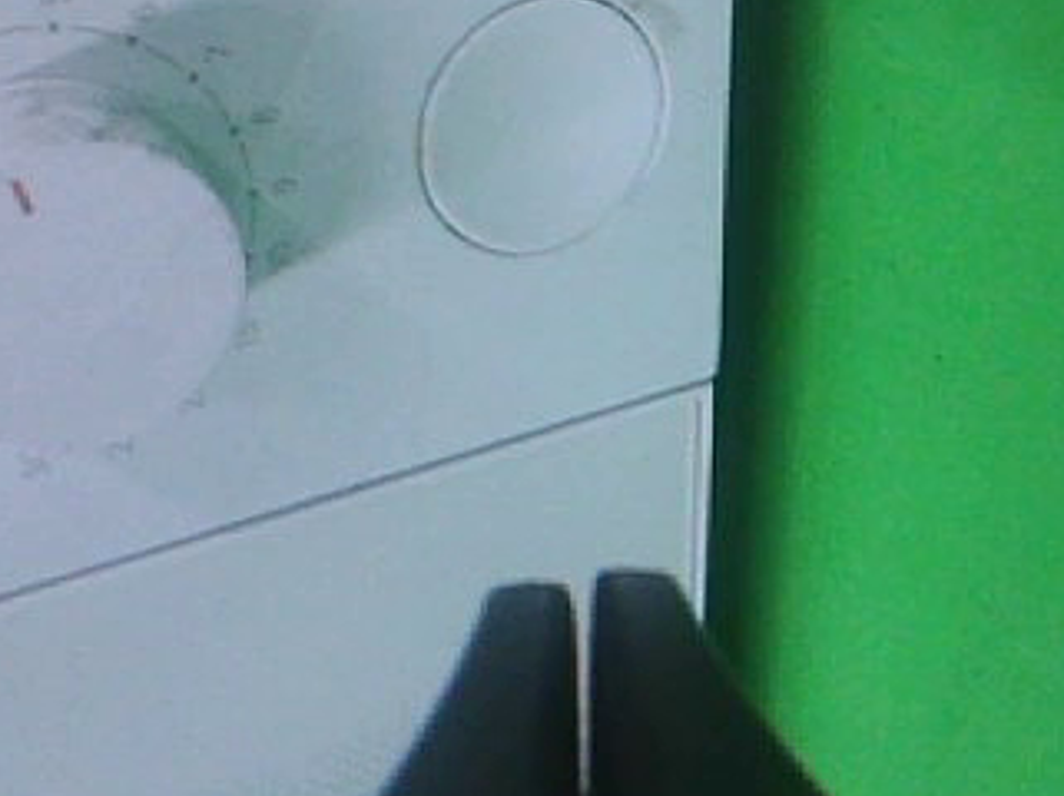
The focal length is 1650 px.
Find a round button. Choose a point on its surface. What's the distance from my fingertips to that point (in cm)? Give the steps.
Where the fingertips would meet: pixel (547, 698), depth ~ 12.0 cm
Round button: pixel (538, 121), depth ~ 20.5 cm
Forward = object depth - fingertip depth = 20.5 - 12.0 = 8.5 cm
Right of the fingertips ~ -0.1 cm
Down from the fingertips ~ -4.9 cm
Distance = sqrt(forward**2 + right**2 + down**2) = sqrt(8.5**2 + (-0.1)**2 + (-4.9)**2) = 9.8 cm
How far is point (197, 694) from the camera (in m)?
0.224
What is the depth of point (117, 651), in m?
0.215
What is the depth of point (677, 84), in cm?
21.2
